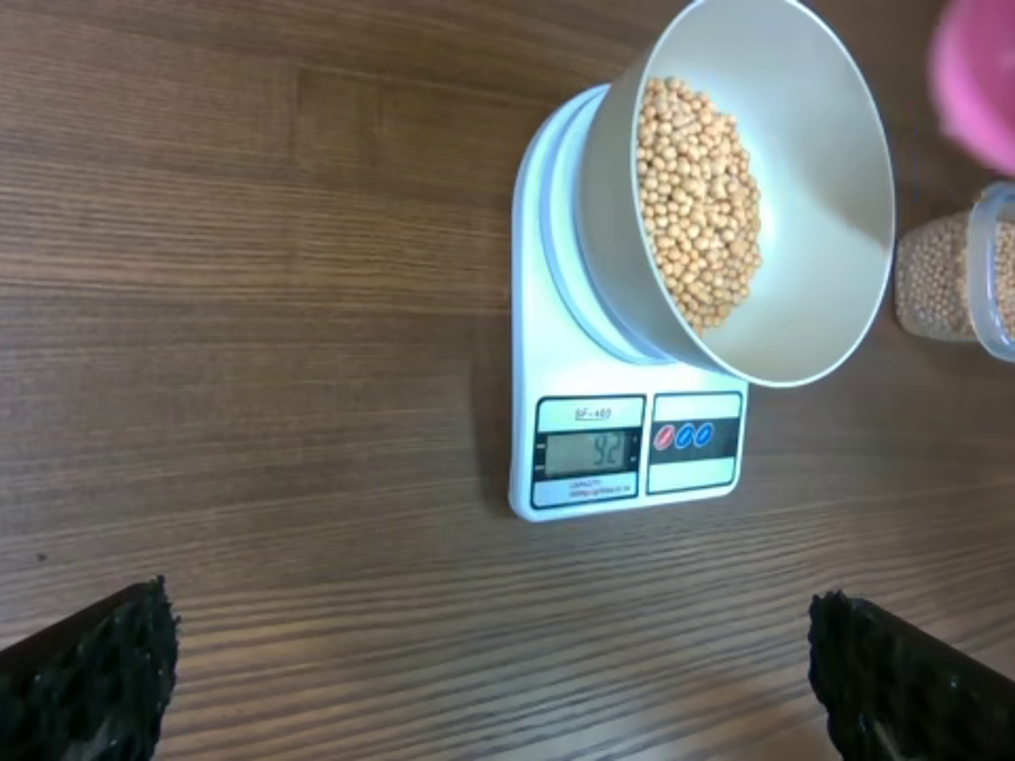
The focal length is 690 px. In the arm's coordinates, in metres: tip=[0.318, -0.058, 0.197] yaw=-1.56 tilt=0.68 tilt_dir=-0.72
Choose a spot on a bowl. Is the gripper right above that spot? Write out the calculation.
Bowl: at (753, 51)
Spot straight below the gripper: (260, 475)
Error right in the picture: about 0.202 m
Error up in the picture: about 0.195 m
Picture right, in the arm's axes = (cos(yaw), sin(yaw)) = (cos(-1.56), sin(-1.56)) = (0.011, -1.000)
Picture up, in the arm's axes = (-sin(yaw), cos(yaw)) = (1.000, 0.011)
Move = error right * picture right + error up * picture up = 0.202 * (0.011, -1.000) + 0.195 * (1.000, 0.011) = (0.197, -0.200) m
Target = tip + move = (0.318, -0.058) + (0.197, -0.200) = (0.515, -0.258) m
Length of the move = sqrt(0.197^2 + (-0.200)^2) = 0.281 m
Lined up (within 0.02 m)? 0.281 >= 0.02, so no
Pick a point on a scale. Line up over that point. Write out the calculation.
Scale: at (626, 419)
Spot straight below the gripper: (260, 475)
Error right in the picture: about 0.175 m
Error up in the picture: about 0.023 m
Picture right, in the arm's axes = (cos(yaw), sin(yaw)) = (cos(-1.56), sin(-1.56)) = (0.011, -1.000)
Picture up, in the arm's axes = (-sin(yaw), cos(yaw)) = (1.000, 0.011)
Move = error right * picture right + error up * picture up = 0.175 * (0.011, -1.000) + 0.023 * (1.000, 0.011) = (0.025, -0.175) m
Target = tip + move = (0.318, -0.058) + (0.025, -0.175) = (0.343, -0.233) m
Length of the move = sqrt(0.025^2 + (-0.175)^2) = 0.177 m
Lined up to begin with (within 0.02 m)? 0.177 >= 0.02, so no
